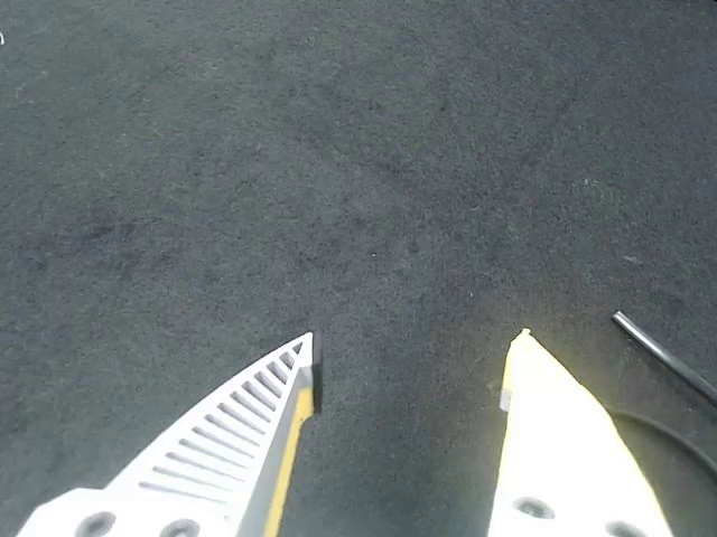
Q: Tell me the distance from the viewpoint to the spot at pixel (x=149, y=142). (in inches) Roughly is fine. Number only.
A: 9
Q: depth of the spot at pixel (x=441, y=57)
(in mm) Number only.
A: 286
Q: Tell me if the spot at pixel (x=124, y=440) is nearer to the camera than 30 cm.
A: Yes
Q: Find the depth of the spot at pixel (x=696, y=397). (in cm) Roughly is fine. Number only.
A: 21
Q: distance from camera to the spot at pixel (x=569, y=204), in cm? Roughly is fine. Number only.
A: 25
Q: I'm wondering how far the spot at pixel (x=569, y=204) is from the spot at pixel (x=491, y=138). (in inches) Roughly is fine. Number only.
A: 2
